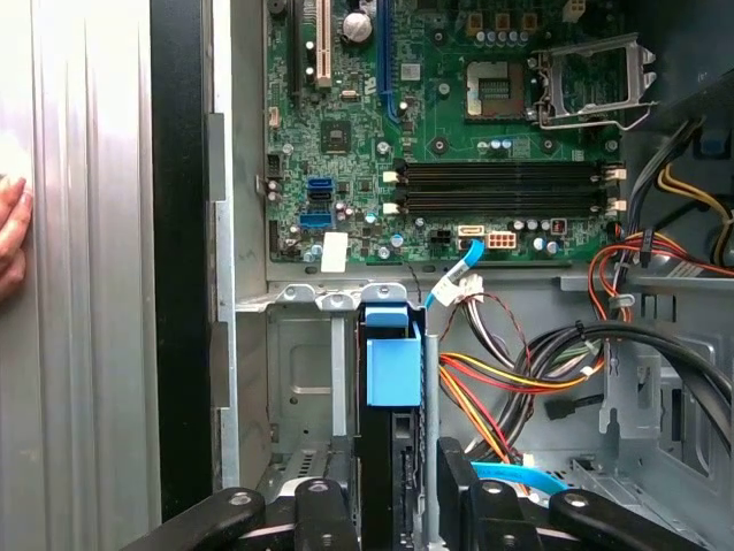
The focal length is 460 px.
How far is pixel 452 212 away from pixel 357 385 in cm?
16.6

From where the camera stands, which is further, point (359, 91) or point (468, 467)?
point (359, 91)

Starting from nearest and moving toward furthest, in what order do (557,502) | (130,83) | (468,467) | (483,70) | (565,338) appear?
(557,502)
(468,467)
(565,338)
(483,70)
(130,83)

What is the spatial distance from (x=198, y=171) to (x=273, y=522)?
0.11 metres

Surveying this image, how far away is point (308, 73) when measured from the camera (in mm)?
299

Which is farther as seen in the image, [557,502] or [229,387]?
[229,387]

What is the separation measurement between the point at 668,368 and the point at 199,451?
1.038ft

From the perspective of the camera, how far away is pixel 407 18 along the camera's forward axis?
12.23 inches

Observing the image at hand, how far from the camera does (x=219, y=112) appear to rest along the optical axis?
16.3 cm

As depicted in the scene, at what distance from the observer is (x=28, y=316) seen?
335mm

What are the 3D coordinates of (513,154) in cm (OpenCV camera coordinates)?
(10.0, -8.2, 31.1)

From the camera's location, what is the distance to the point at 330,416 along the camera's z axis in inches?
13.05

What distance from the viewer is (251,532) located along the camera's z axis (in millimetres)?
98

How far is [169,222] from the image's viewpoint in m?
0.16

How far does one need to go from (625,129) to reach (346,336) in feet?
0.78

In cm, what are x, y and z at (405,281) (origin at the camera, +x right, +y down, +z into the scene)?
(2.7, 0.4, 32.0)

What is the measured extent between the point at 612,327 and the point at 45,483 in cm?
41.2

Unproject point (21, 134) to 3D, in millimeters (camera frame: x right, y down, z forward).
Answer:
(-255, -105, 333)

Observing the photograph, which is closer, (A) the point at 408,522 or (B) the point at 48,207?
(A) the point at 408,522

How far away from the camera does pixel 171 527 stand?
0.09 metres

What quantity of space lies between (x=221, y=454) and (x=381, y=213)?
0.19m

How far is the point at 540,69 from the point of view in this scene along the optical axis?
305 millimetres

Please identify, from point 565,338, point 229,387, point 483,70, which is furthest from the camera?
point 483,70
